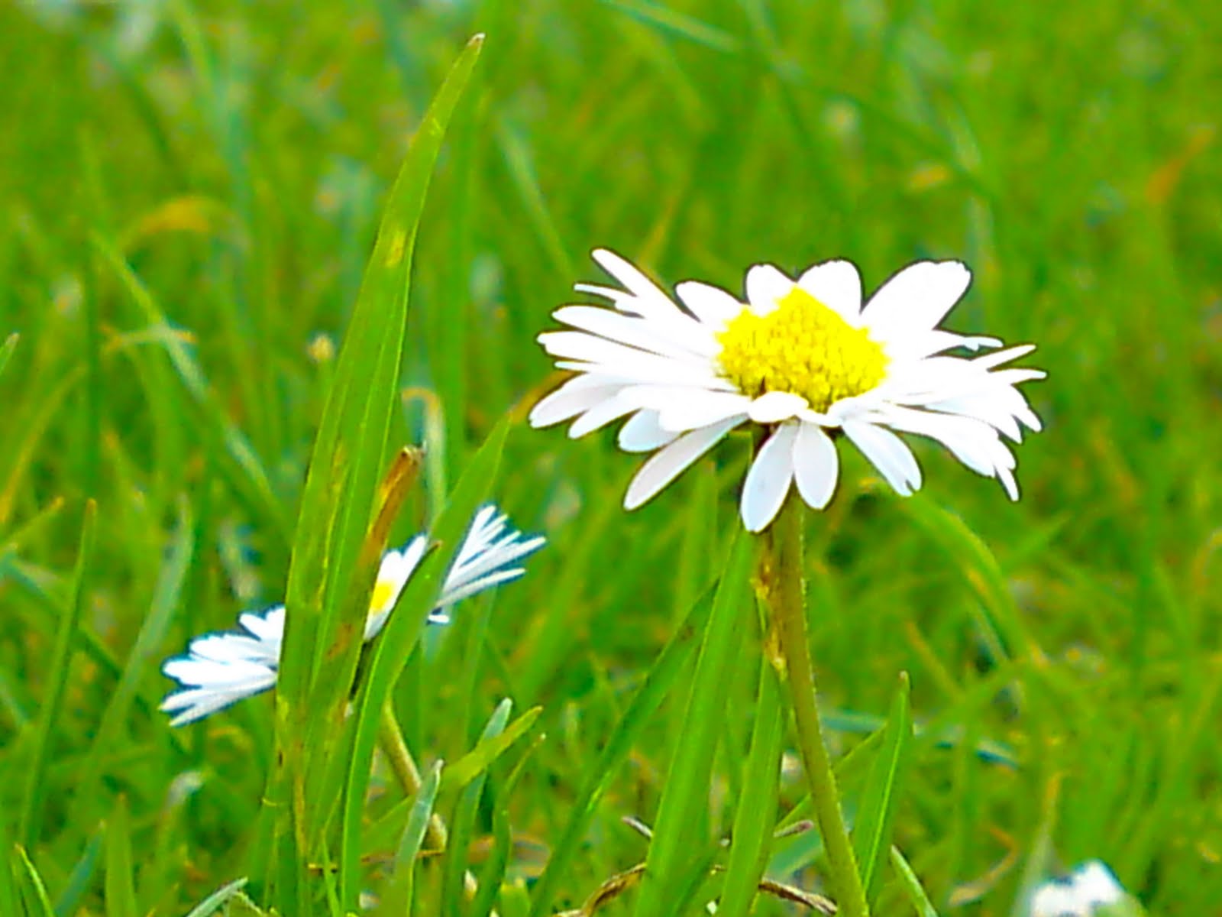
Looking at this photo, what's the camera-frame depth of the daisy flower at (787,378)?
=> Depth: 0.125 m.
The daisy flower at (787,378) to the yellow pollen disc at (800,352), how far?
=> They're about 0.002 m apart.
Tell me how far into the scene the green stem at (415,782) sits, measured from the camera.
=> Roughly 0.141 m.
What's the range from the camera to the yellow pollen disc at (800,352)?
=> About 0.126 m from the camera.
